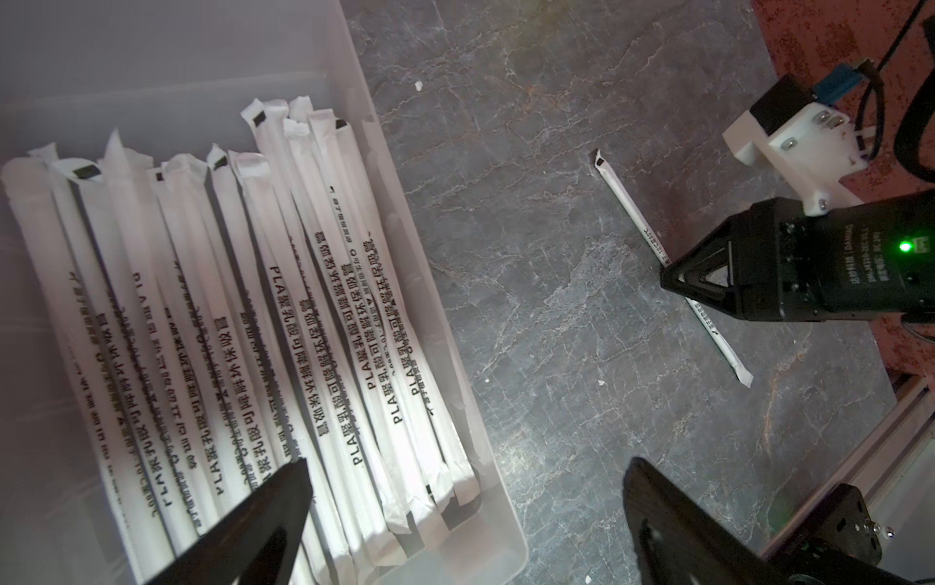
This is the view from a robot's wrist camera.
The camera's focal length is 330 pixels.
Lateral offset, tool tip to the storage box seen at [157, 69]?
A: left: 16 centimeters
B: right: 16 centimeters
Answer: A
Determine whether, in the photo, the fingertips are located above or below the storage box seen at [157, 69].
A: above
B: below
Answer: B
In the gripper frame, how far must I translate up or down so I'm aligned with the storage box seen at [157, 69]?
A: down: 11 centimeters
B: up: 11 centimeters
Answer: B
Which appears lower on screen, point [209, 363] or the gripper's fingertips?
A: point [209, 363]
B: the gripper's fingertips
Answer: B
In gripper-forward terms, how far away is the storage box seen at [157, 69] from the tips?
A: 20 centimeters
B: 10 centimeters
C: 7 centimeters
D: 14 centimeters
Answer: D
